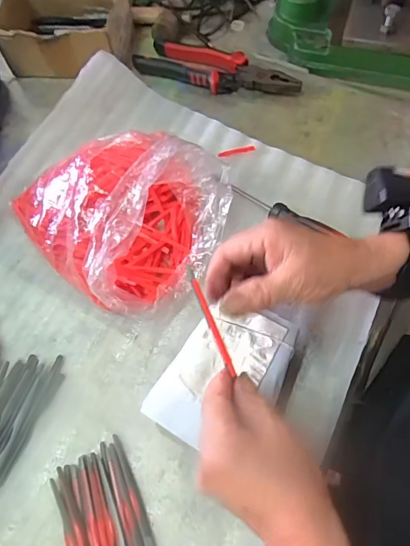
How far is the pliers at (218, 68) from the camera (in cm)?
55.7
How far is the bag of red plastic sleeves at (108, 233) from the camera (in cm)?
41.5
